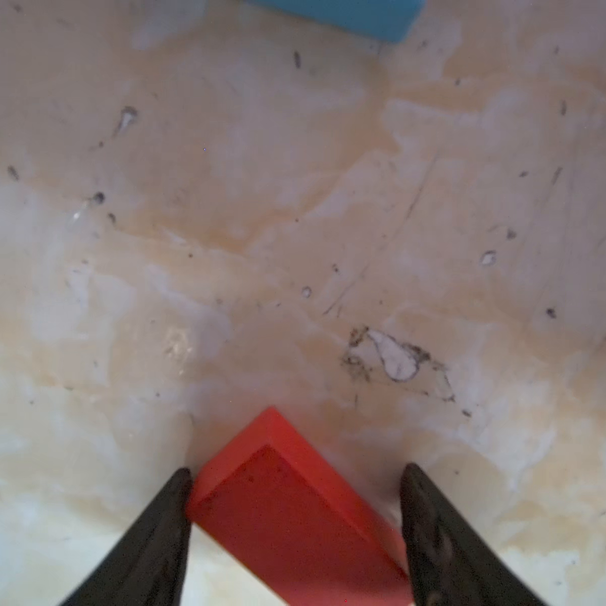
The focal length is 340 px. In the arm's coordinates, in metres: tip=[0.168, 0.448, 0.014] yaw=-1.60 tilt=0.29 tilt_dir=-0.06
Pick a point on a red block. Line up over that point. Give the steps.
Red block: at (271, 501)
Where the gripper would land: (293, 493)
Gap right in the image ≈ -0.005 m
Gap up in the image ≈ 0.007 m (as if seen from straight overhead; perspective puts the point's pixel below the landing spot)
Image right, in the arm's axes = (cos(yaw), sin(yaw)) = (cos(-1.60), sin(-1.60)) = (-0.029, -1.000)
Image up, in the arm's axes = (-sin(yaw), cos(yaw)) = (1.000, -0.029)
Move = gap right * image right + gap up * image up = -0.005 * (-0.029, -1.000) + 0.007 * (1.000, -0.029) = (0.007, 0.005) m
Goal = tip + move = (0.168, 0.448) + (0.007, 0.005) = (0.175, 0.453) m
Distance to move = sqrt(0.007^2 + 0.005^2) = 0.009 m
Lined up before the move (within 0.02 m)? 0.009 < 0.02, so yes
